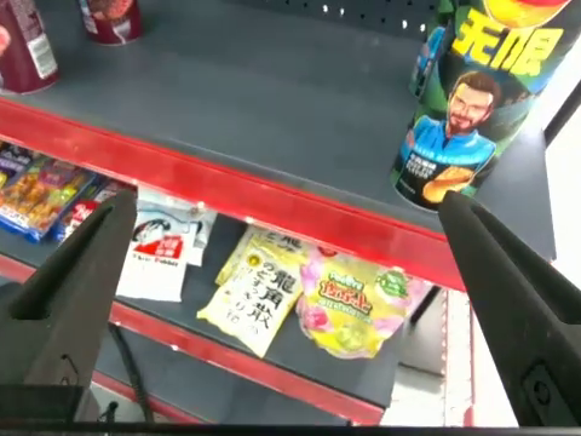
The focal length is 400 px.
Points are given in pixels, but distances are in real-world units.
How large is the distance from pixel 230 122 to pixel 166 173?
0.075 meters

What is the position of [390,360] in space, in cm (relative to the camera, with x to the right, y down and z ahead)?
(15.6, 22.7, 66.1)

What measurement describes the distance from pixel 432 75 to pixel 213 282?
556 millimetres

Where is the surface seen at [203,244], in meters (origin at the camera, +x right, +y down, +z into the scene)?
(-0.165, 0.048, 0.745)

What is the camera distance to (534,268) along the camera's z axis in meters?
0.096

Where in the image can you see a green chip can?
(469, 103)

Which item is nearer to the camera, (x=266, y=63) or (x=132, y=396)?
(x=266, y=63)

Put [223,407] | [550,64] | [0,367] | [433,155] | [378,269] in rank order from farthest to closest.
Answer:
[223,407] > [378,269] > [433,155] > [550,64] > [0,367]

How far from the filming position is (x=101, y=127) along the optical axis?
0.344 meters

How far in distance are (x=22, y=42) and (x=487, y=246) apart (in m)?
0.398

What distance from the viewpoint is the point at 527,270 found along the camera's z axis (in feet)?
0.317

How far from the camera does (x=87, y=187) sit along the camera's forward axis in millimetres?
796

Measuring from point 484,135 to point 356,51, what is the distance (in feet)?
0.885

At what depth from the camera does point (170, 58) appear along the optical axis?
433mm

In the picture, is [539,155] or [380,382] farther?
[380,382]

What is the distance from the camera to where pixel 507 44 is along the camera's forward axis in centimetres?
20.8

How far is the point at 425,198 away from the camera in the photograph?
11.60 inches

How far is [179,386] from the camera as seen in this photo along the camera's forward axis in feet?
3.236
